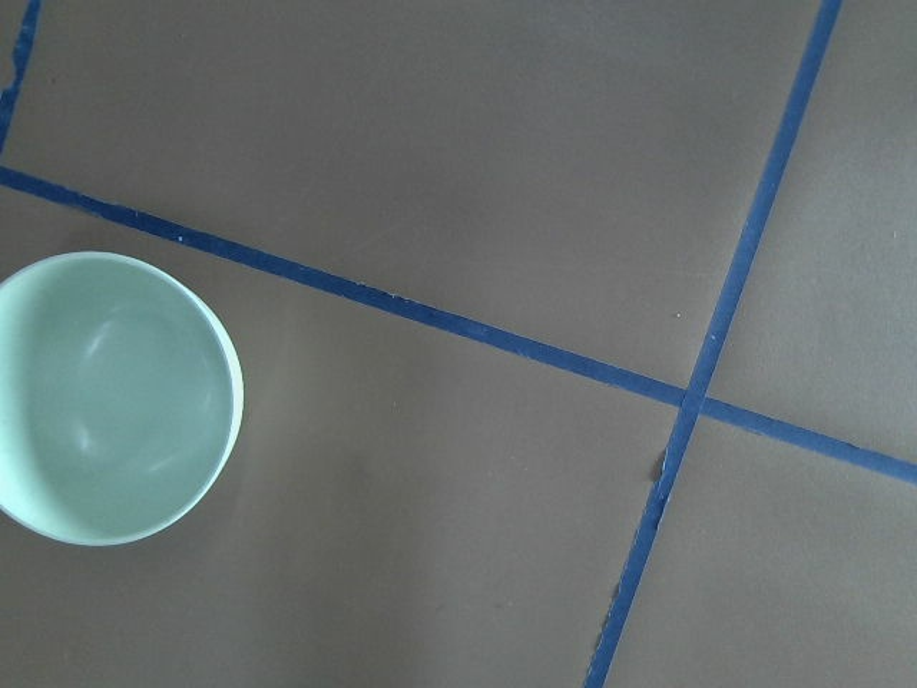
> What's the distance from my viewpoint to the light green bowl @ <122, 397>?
357 mm
